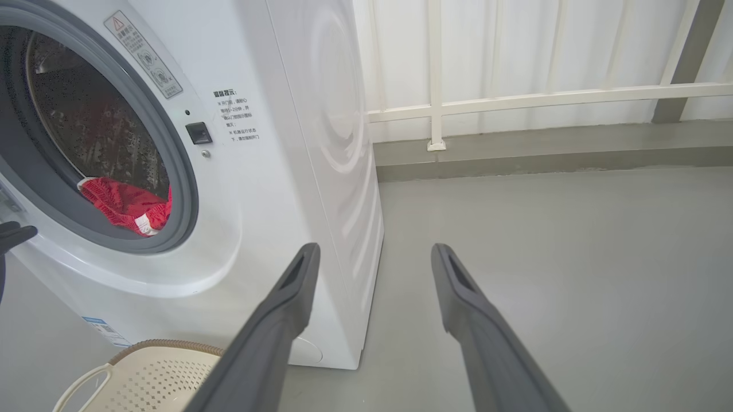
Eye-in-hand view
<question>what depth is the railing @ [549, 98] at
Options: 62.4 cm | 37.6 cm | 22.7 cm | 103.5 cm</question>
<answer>103.5 cm</answer>
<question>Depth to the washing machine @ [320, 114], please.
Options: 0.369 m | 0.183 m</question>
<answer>0.369 m</answer>
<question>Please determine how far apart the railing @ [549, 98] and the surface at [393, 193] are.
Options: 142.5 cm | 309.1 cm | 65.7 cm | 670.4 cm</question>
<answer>65.7 cm</answer>
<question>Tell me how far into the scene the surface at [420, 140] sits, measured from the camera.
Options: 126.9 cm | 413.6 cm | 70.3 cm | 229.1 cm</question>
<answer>126.9 cm</answer>
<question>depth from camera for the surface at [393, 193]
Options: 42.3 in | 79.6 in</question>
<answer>42.3 in</answer>
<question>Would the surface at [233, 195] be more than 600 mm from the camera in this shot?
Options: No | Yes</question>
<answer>No</answer>
